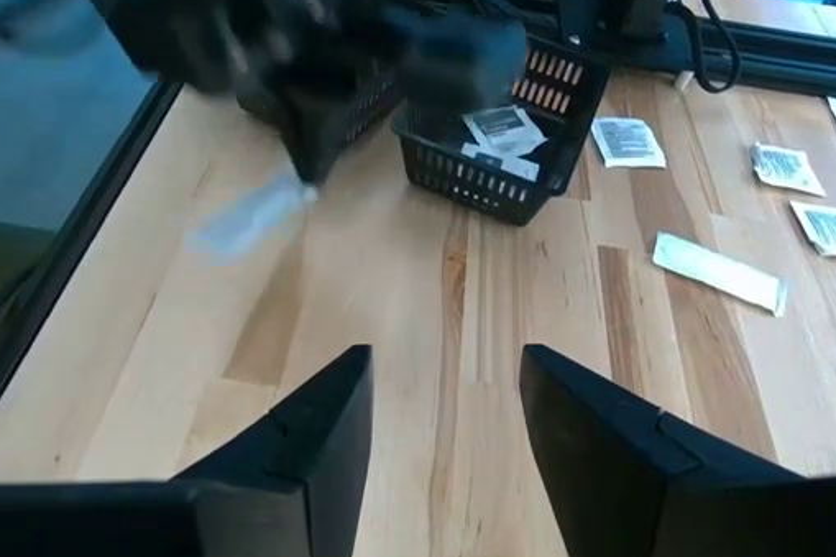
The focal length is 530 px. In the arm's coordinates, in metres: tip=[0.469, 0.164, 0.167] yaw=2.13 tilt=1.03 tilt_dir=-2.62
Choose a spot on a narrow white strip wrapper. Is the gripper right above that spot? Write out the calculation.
Narrow white strip wrapper: pixel (687, 258)
Where the gripper would land: (407, 543)
Error right in the picture ≈ 0.190 m
Error up in the picture ≈ 0.178 m
Picture right, in the arm's axes = (cos(yaw), sin(yaw)) = (cos(2.13), sin(2.13)) = (-0.531, 0.848)
Picture up, in the arm's axes = (-sin(yaw), cos(yaw)) = (-0.848, -0.531)
Move = error right · picture right + error up · picture up = 0.190 · (-0.531, 0.848) + 0.178 · (-0.848, -0.531) = (-0.252, 0.067) m
Target = tip + move = (0.469, 0.164) + (-0.252, 0.067) = (0.217, 0.231) m
Distance to move = √((-0.252)² + 0.067²) = 0.261 m
Lined up (within 0.02 m)? 0.261 ≥ 0.02, so no
